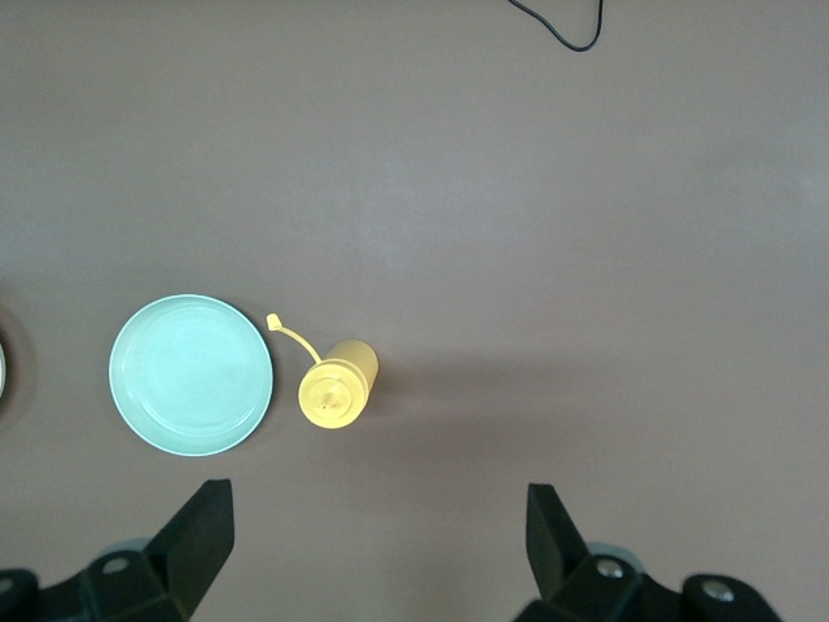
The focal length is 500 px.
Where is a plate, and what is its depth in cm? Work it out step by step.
Location: (191, 368)
Endpoints: (109, 375), (272, 375)
Size in pixels = 272 - 109 = 163 px
True size: about 19.7 cm
Distance = focal length * true size / size in pixels = 500 * 19.7 / 163 = 60.4 cm
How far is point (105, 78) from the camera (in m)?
0.60
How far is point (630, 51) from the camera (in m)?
0.60
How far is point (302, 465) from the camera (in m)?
0.64
